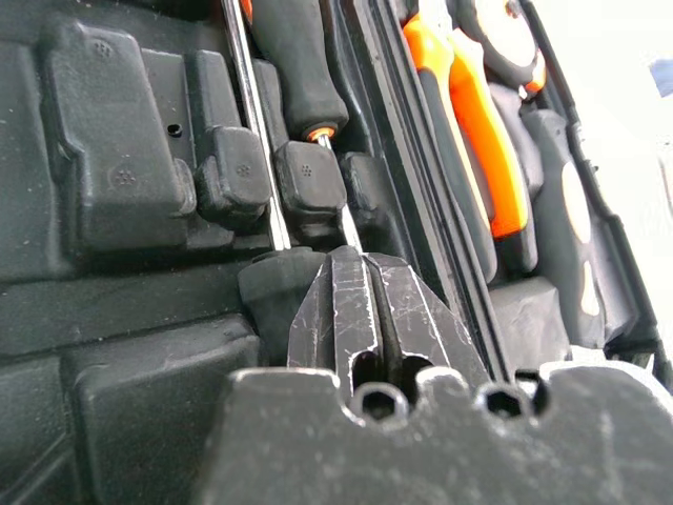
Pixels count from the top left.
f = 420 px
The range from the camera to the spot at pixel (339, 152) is 13.8 cm.
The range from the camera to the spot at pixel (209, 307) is 9.7 cm.
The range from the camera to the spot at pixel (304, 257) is 10.2 cm.
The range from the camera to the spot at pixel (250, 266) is 10.3 cm.
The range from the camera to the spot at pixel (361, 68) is 14.3 cm.
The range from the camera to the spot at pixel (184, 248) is 9.3 cm.
